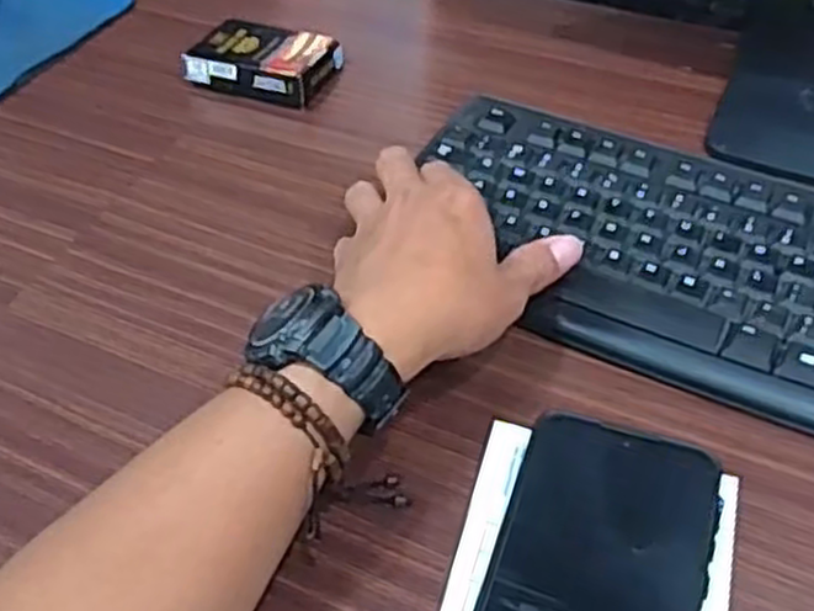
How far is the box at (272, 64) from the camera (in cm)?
61.4
